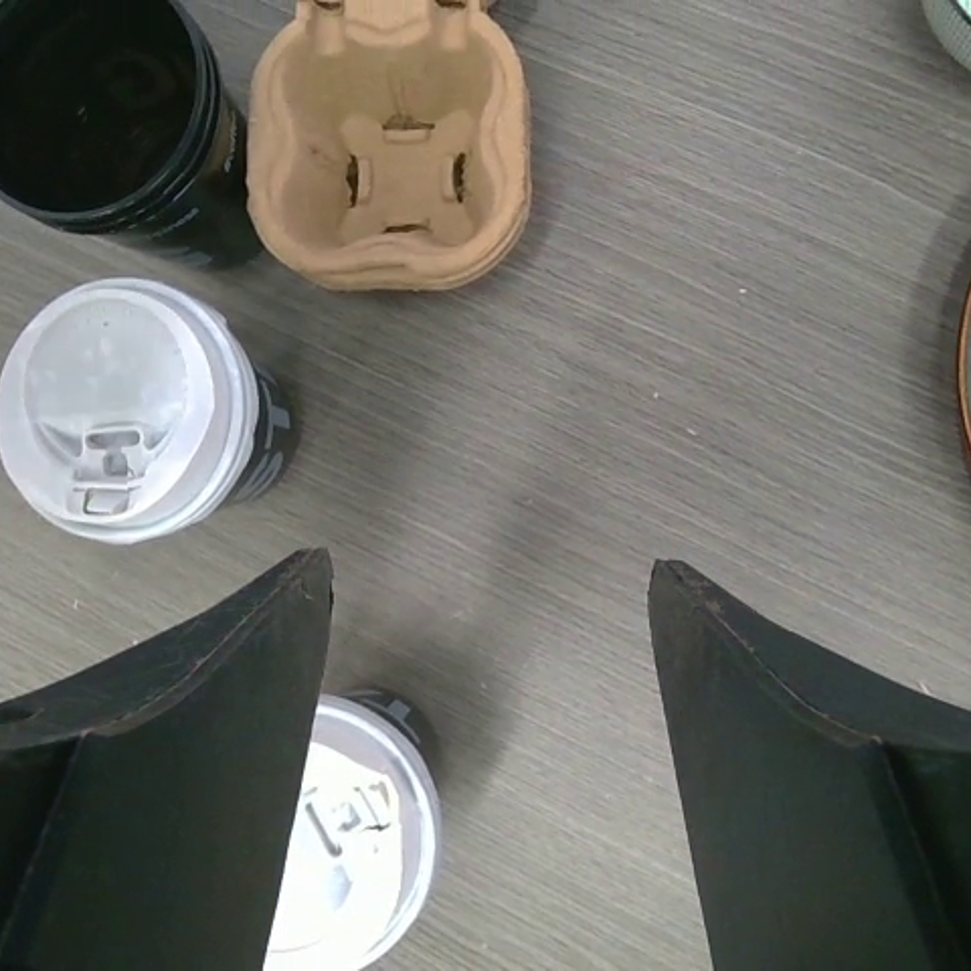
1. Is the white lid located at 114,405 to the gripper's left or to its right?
left
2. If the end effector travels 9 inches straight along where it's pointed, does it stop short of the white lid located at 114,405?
no
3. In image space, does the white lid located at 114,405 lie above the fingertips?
yes
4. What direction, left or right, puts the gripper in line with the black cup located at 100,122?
left
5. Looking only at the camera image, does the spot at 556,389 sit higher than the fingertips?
yes
